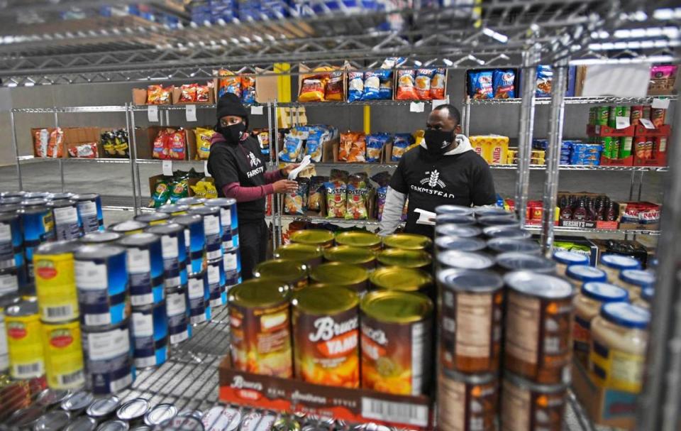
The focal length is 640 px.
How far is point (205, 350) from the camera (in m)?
1.13
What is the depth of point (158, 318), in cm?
97.9
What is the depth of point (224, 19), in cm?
98.7
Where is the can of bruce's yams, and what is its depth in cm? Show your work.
Location: (396, 342)
Edge pixels: (394, 291), (398, 393)
Size in pixels = sqrt((398 - 394)^2 + (393 - 291)^2) = 102 px
Physical size: about 13.4 cm
Depth = focal length * physical size / size in pixels = 640 * 13.4 / 102 = 84.1 cm
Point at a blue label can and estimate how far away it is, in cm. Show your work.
Location: (101, 285)
Edge pixels: (98, 246), (106, 324)
Size in pixels = sqrt((106 - 98)^2 + (324 - 246)^2) = 78 px
Physical size: about 10.8 cm
Depth = focal length * physical size / size in pixels = 640 * 10.8 / 78 = 88.6 cm
